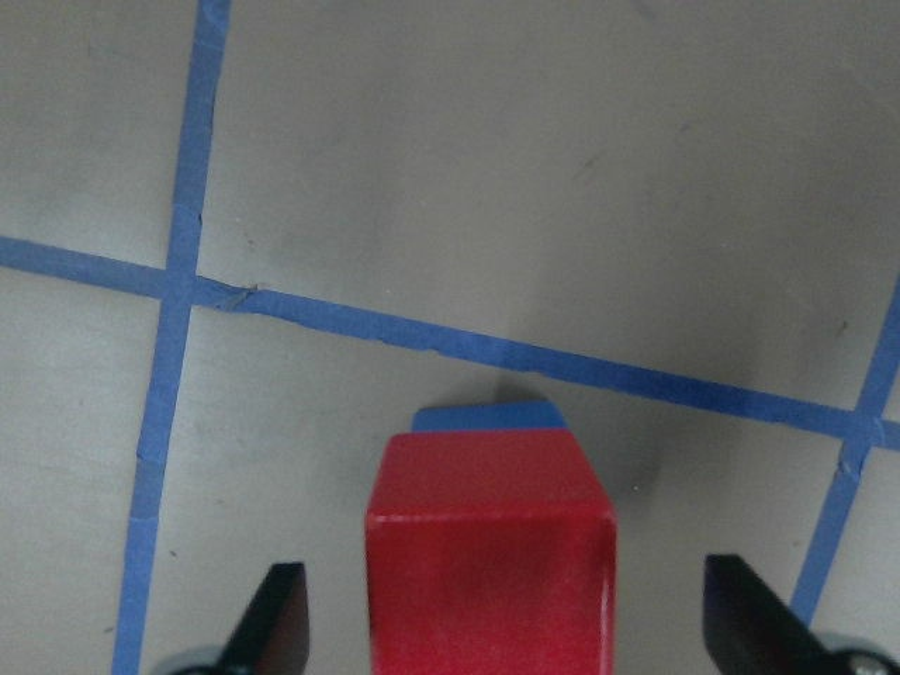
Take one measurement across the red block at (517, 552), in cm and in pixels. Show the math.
Real span ~ 4.9 cm
Edges: (367, 552), (613, 552)
Apparent span = 613 - 367 = 246 px
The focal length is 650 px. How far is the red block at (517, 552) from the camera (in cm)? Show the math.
Depth = focal length * real span / apparent span = 650 * 4.9 / 246 = 12.9 cm
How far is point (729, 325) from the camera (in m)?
0.22
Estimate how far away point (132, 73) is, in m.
0.20
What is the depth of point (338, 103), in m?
0.20
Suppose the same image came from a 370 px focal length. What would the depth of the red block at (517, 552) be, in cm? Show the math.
Depth = focal length * real span / apparent span = 370 * 4.9 / 246 = 7.4 cm
